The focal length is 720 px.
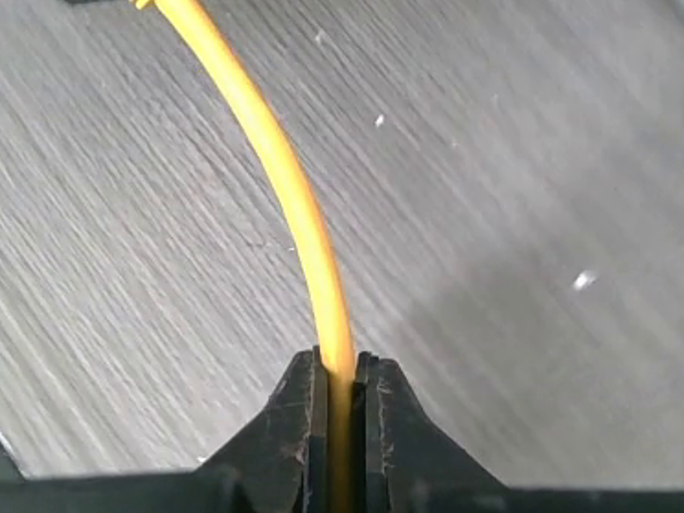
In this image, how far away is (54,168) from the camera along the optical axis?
255 mm

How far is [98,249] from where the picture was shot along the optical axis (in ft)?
0.818

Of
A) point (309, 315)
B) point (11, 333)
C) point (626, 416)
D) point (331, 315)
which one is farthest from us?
point (11, 333)

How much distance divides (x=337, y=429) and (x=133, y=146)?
161 millimetres

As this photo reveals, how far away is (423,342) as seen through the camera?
223mm

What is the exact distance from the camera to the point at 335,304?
0.127m

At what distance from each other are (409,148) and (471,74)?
0.097ft

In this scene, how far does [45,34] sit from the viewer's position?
0.850ft

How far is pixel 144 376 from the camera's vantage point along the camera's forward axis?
9.55 inches

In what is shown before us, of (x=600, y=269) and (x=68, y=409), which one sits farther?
(x=68, y=409)

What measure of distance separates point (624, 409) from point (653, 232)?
2.09 inches

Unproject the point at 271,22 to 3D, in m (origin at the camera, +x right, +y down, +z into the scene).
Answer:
(-0.023, -0.076, 0.240)

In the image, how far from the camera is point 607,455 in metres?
0.208

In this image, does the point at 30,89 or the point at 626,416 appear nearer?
the point at 626,416

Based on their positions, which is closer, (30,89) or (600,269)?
(600,269)

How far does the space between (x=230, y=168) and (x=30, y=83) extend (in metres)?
0.082

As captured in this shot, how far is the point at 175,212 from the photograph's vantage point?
24.4 centimetres

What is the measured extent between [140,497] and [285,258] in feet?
0.649

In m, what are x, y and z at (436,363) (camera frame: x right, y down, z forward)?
(0.029, 0.033, 0.221)

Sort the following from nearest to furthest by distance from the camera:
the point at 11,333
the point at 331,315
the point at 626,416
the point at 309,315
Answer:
the point at 331,315 < the point at 626,416 < the point at 309,315 < the point at 11,333

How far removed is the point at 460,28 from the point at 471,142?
1.42 inches

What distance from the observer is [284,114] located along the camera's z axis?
0.237 m

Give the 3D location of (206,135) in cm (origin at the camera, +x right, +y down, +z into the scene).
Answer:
(-4.5, -4.0, 24.3)
